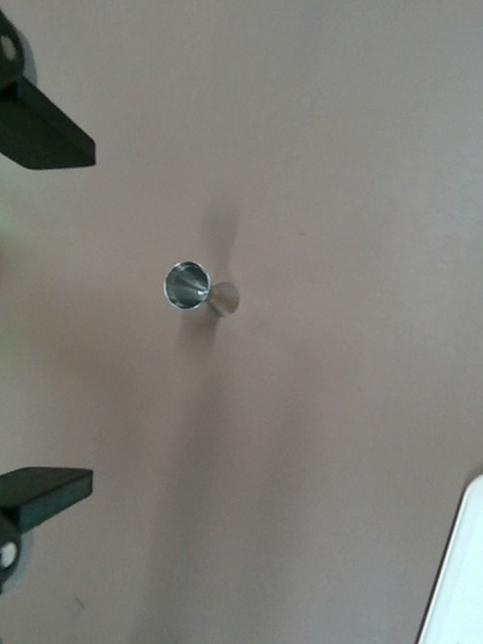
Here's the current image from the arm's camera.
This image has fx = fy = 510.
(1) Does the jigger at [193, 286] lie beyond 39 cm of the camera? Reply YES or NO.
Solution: YES.
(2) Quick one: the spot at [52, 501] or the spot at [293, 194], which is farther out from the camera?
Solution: The spot at [293, 194].
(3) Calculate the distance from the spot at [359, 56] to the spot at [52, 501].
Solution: 60.2 cm.
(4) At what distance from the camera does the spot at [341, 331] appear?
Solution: 57.0 cm.
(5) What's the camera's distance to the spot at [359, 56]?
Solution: 58.4 cm.
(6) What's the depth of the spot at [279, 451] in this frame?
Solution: 58.0 cm.
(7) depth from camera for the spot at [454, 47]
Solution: 55.6 cm.
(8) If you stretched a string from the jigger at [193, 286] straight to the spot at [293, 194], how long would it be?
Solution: 17.6 cm.
